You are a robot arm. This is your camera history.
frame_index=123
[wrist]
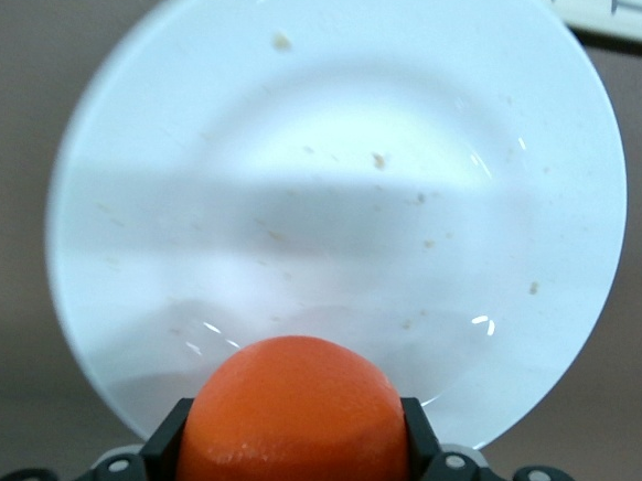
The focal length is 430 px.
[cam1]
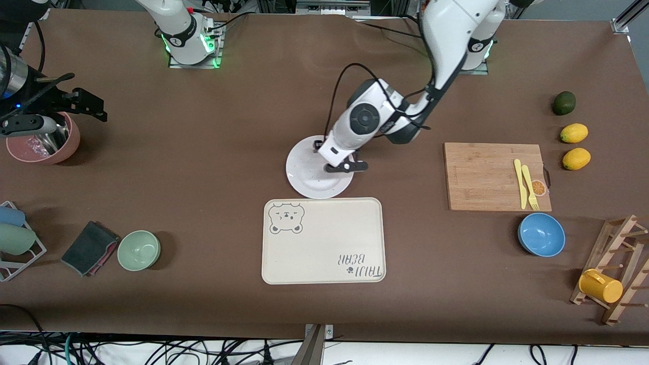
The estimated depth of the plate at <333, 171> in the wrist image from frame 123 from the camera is 7 inches.
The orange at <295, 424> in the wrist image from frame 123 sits 4 inches from the camera.
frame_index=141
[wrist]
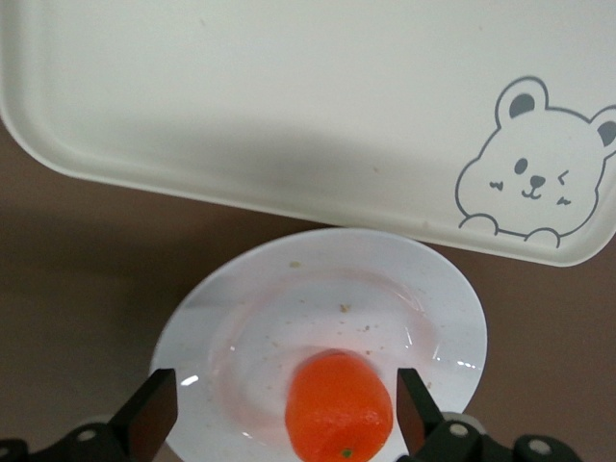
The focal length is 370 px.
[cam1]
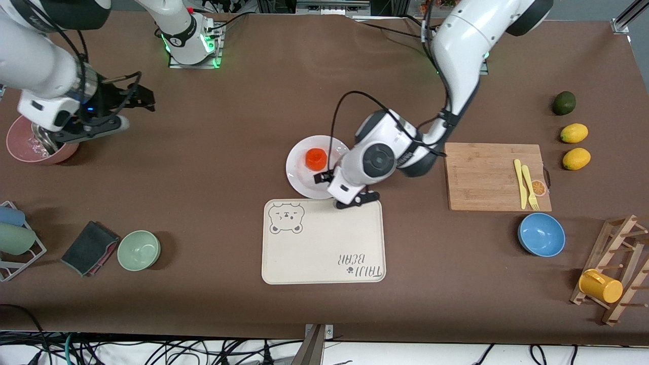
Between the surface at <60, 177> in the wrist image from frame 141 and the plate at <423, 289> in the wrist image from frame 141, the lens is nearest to the surface at <60, 177> in the wrist image from frame 141.
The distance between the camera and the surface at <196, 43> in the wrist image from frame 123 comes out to 6 inches.
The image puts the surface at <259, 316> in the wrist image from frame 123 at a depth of 7 inches.
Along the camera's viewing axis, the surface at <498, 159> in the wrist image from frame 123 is 7 inches out.
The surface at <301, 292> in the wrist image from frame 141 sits 9 inches from the camera.
